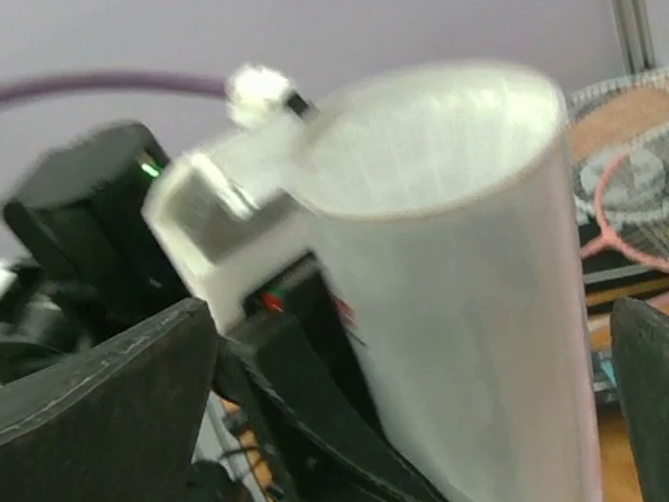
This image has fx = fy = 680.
Depth reading at the spot at pixel 188,354?
A. 8 centimeters
B. 14 centimeters
B
Pick the farther one: the spot at pixel 123,286 or the spot at pixel 60,445.
A. the spot at pixel 123,286
B. the spot at pixel 60,445
A
Order the spot at pixel 477,111 and the spot at pixel 196,98 by distance to the camera: which is closest?
A. the spot at pixel 196,98
B. the spot at pixel 477,111
B
Estimate the camera's range to the spot at pixel 489,19.
A. 367 centimeters
B. 783 centimeters
C. 81 centimeters
D. 172 centimeters
C
